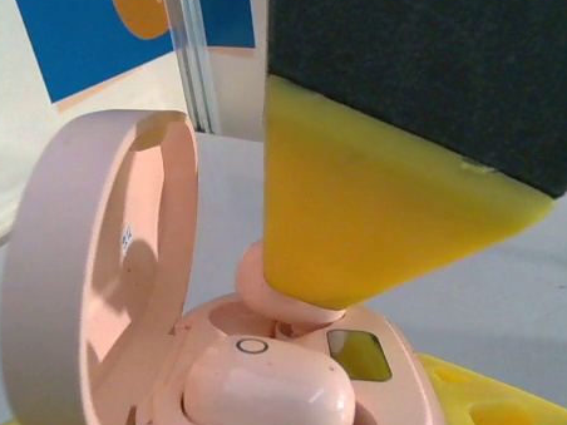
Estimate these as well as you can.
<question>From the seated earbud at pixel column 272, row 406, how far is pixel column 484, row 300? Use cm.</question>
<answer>43.4</answer>
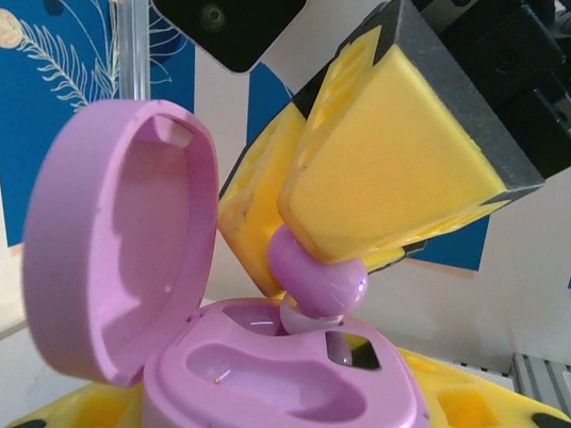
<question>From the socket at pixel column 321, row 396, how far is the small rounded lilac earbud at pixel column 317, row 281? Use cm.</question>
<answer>1.9</answer>
